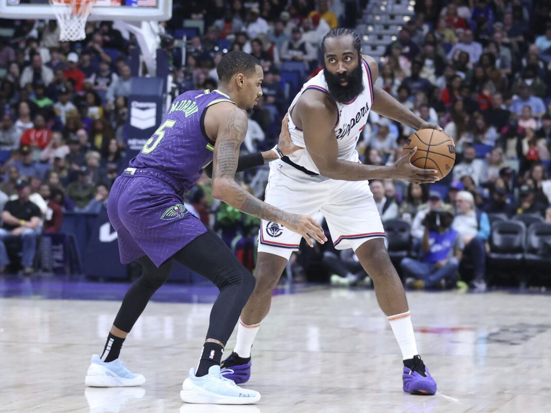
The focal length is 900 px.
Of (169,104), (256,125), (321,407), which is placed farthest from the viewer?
(256,125)

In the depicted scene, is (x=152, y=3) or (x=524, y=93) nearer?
(x=152, y=3)

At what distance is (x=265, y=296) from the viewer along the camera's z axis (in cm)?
539

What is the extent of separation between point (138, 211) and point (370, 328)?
3748 mm

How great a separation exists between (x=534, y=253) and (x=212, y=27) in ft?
30.5

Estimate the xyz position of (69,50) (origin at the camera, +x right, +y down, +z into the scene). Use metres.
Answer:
(-4.37, -3.30, 19.20)

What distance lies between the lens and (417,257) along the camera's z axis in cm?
1303

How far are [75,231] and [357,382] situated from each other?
9.64 metres

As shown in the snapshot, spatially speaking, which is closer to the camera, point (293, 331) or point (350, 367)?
point (350, 367)

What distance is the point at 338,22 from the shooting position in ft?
63.8

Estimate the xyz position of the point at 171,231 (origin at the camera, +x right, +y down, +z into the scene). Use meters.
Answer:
(-0.53, 0.13, 4.62)

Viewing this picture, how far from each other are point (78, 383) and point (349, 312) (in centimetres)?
458

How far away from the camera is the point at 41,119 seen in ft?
54.2

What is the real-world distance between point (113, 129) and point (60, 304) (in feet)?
23.6

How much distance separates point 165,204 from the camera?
15.3 feet

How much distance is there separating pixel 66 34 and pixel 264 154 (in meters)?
6.10

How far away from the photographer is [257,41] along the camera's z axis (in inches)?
713

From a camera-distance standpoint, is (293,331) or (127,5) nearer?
(293,331)

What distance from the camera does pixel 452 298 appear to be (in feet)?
36.5

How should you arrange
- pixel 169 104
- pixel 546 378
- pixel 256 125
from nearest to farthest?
pixel 546 378
pixel 169 104
pixel 256 125

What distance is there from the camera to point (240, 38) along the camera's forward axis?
18.1 meters

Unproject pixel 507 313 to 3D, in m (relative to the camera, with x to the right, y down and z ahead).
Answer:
(2.45, 1.12, 9.47)

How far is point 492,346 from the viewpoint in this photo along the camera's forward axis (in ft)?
22.5
